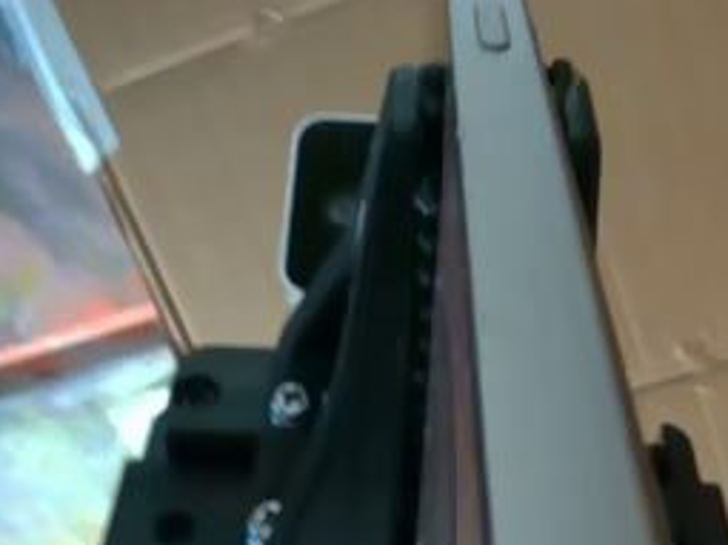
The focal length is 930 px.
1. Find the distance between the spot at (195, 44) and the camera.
Looking through the camera, the spot at (195, 44) is about 72.0 centimetres away.
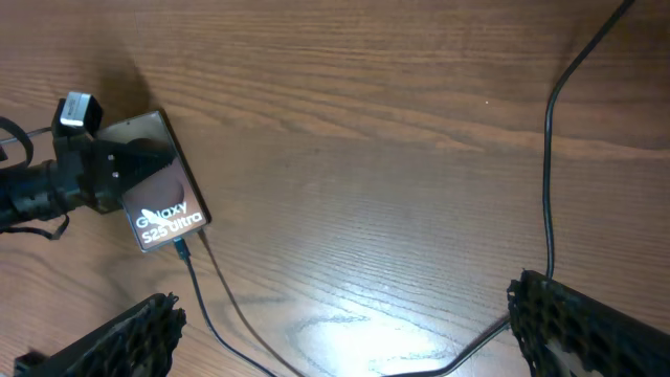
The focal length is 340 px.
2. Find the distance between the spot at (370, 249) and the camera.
Looking through the camera, the spot at (370, 249) is about 33.9 centimetres away.
